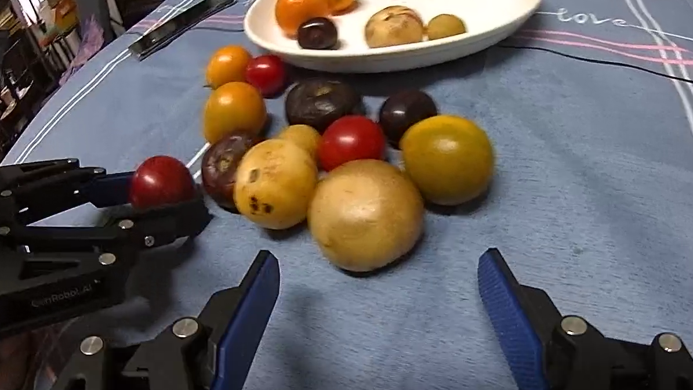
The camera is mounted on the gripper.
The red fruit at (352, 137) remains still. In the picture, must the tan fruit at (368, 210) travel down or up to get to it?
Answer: up
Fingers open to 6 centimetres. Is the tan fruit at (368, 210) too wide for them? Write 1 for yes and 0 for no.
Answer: 0
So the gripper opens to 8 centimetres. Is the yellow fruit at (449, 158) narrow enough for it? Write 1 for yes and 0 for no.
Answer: 1
